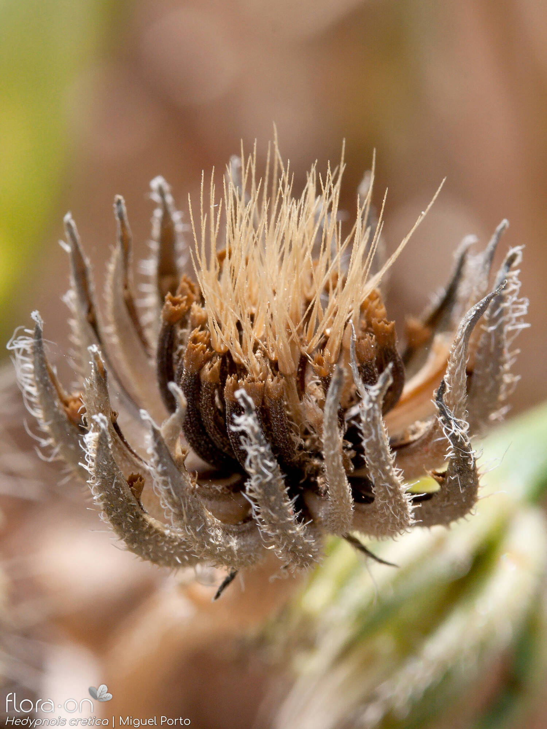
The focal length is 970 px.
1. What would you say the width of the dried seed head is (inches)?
0.5 inches
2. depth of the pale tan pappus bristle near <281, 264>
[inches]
1.1 inches
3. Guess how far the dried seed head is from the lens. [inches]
1.0 inches
